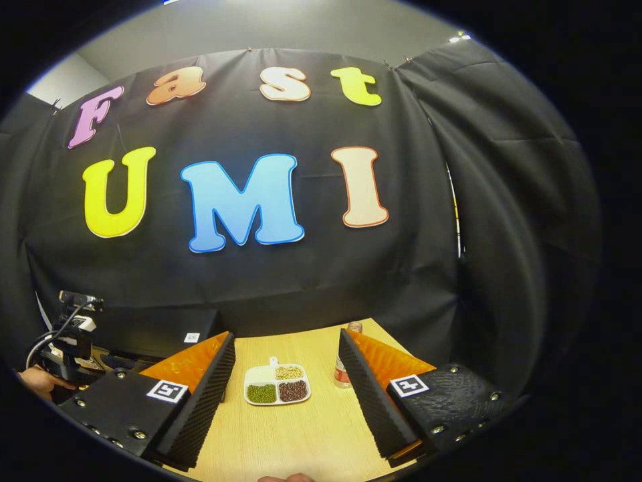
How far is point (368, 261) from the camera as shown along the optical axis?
732mm

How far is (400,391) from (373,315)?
75.7 centimetres

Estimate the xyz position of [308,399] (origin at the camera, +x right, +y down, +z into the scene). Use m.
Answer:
(-0.005, 0.402, 0.358)

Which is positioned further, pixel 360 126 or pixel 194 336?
pixel 360 126

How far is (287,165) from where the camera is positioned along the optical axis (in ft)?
2.07

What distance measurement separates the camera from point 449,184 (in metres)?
0.80

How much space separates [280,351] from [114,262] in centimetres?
64.9

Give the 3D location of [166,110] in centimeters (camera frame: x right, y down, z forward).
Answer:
(-51.7, -55.1, 47.7)

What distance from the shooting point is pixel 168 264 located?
539 mm

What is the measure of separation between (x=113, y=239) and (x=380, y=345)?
0.79 m

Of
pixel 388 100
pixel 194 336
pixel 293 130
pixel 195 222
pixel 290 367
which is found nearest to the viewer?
pixel 194 336

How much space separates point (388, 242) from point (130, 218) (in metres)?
0.89

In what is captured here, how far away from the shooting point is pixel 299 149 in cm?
64.2

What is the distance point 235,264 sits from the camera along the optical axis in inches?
23.87

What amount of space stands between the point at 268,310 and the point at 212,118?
0.75m

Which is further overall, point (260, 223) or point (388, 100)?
point (388, 100)

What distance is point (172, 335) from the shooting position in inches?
13.39

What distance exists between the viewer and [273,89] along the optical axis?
1.982 feet

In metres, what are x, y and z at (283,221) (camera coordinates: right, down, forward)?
(-0.110, -0.065, 0.637)

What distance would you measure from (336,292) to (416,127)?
85.6cm

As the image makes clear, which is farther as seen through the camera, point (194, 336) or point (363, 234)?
point (363, 234)

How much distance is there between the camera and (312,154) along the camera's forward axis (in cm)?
65.6

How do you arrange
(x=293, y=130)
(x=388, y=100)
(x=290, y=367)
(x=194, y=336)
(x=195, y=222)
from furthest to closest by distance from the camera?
(x=388, y=100) > (x=293, y=130) > (x=195, y=222) > (x=290, y=367) > (x=194, y=336)
